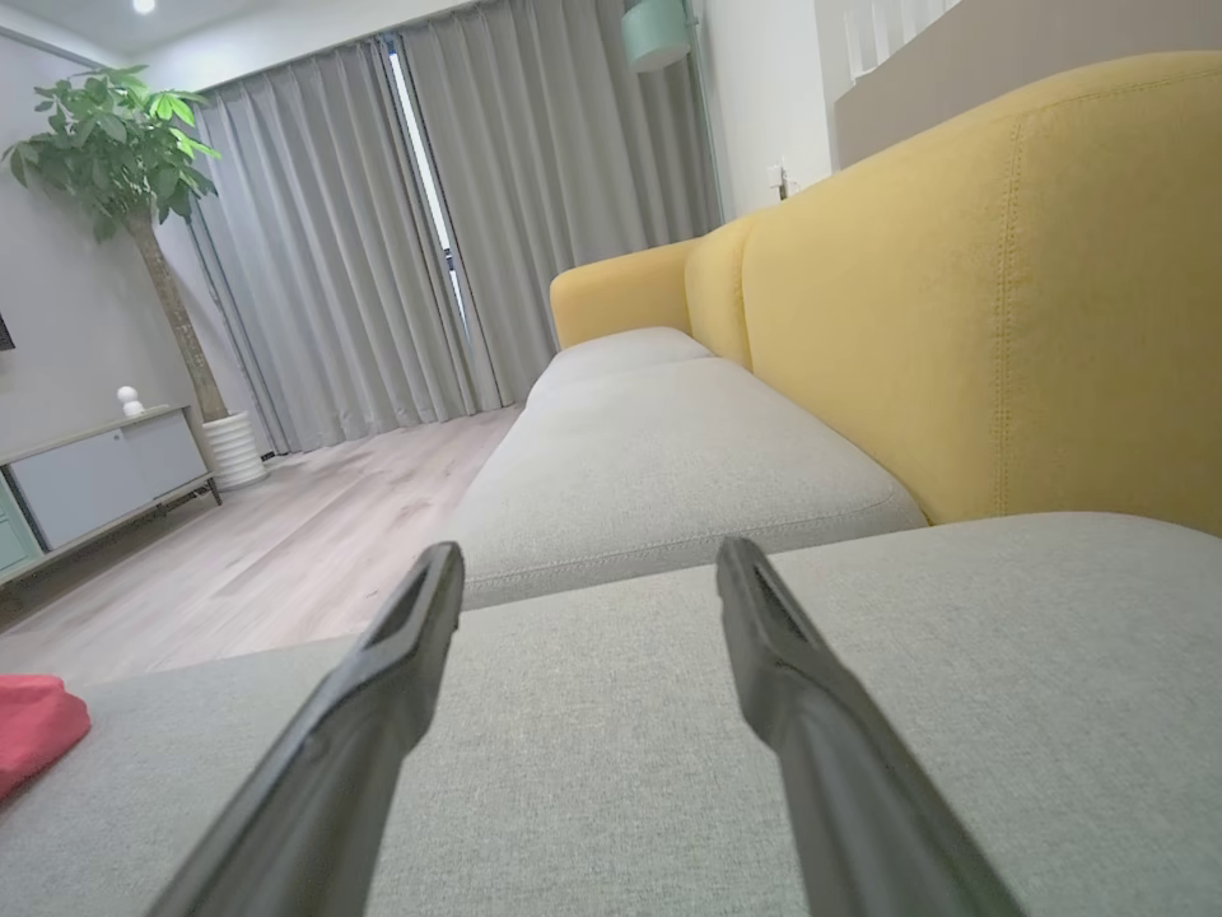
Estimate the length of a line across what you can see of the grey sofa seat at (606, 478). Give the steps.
True size ~ 49.6 cm
Edge pixels: (458, 505), (839, 436)
Size in pixels = sqrt((839 - 458)**2 + (505 - 436)**2) = 387 px
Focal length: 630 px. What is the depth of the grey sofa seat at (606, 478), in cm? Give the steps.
Depth = focal length * true size / size in pixels = 630 * 49.6 / 387 = 80.7 cm
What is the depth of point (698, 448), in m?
0.791
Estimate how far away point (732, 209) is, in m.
3.022
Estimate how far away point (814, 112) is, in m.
1.652
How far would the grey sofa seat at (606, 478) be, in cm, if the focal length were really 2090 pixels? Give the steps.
Depth = focal length * true size / size in pixels = 2090 * 49.6 / 387 = 267.9 cm
